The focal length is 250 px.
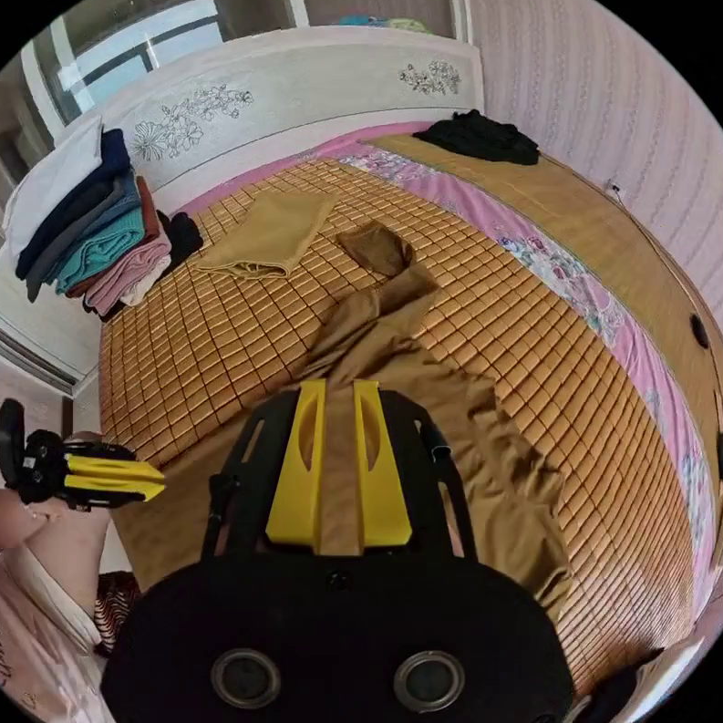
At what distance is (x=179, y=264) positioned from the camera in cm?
45.9

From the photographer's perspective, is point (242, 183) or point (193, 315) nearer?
point (193, 315)

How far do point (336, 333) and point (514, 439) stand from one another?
26.5 centimetres

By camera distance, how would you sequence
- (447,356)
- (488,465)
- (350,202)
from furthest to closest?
(350,202) → (447,356) → (488,465)

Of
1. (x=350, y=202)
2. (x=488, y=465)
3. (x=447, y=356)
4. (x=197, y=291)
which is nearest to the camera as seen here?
(x=488, y=465)

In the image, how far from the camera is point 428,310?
1.178 feet

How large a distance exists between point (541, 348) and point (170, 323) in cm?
61.0

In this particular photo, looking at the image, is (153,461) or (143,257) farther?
(143,257)

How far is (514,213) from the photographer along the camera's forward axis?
0.499 m

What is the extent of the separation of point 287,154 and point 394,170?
406 millimetres

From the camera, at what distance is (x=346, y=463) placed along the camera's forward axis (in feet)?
0.875

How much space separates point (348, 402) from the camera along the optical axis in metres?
0.306

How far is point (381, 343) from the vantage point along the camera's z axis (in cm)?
33.6

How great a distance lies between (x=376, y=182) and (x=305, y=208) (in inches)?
8.78

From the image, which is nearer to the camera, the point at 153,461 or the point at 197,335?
the point at 153,461

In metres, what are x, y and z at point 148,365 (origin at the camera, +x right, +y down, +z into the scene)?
(-0.362, -0.001, 0.342)

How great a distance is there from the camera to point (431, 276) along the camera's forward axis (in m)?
0.387

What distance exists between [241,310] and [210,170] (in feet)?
2.167

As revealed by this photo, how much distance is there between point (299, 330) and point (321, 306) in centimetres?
4.9

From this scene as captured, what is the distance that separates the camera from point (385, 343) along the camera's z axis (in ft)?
1.103

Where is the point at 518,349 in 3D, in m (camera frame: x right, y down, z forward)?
(0.222, -0.020, 0.325)

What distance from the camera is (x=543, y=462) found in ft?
0.823

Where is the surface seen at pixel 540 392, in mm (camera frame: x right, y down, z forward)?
(240, 37, 295)
